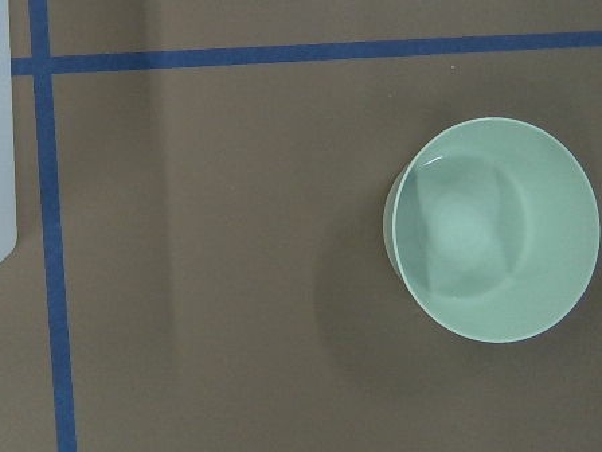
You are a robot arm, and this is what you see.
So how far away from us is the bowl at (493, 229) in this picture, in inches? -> The camera is separated from the bowl at (493, 229) by 14.8 inches.
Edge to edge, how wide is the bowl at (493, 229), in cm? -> The width of the bowl at (493, 229) is 11.7 centimetres.
